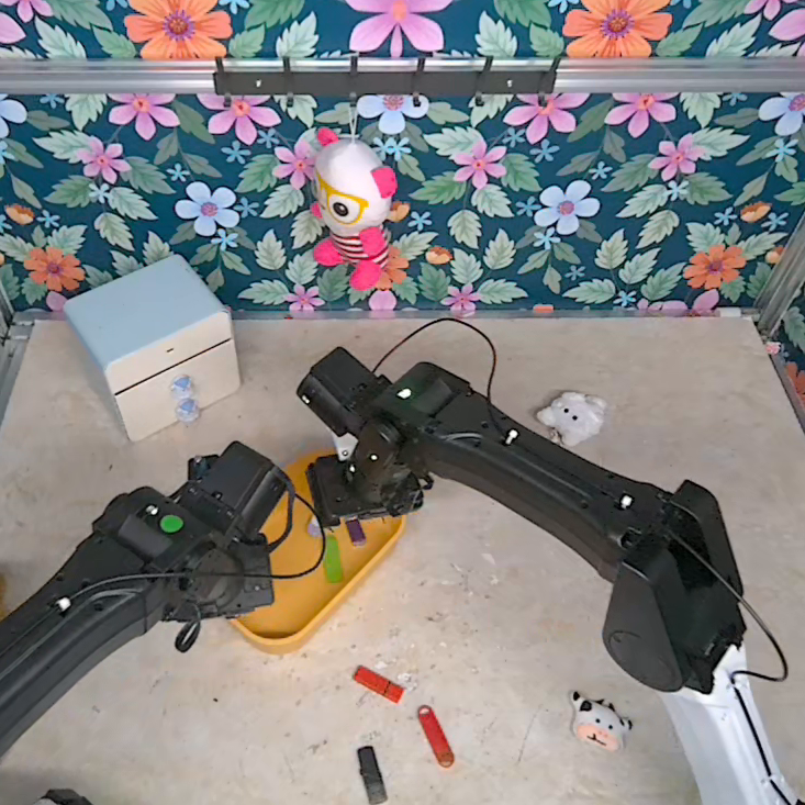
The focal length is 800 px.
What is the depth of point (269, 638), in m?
0.85
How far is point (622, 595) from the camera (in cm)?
53.6
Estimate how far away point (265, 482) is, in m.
0.65
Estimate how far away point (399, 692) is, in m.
0.87
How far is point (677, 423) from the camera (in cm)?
111.0
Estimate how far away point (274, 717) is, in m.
0.86
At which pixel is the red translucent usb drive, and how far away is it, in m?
(437, 738), 0.842 m
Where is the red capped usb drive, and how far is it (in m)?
(394, 693), 0.866 m
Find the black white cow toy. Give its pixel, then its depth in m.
(599, 722), 0.831 m
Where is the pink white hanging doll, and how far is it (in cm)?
(357, 205), 99.1 cm
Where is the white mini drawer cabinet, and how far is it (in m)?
(164, 339), 0.985 m
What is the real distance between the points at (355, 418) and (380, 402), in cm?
4.9
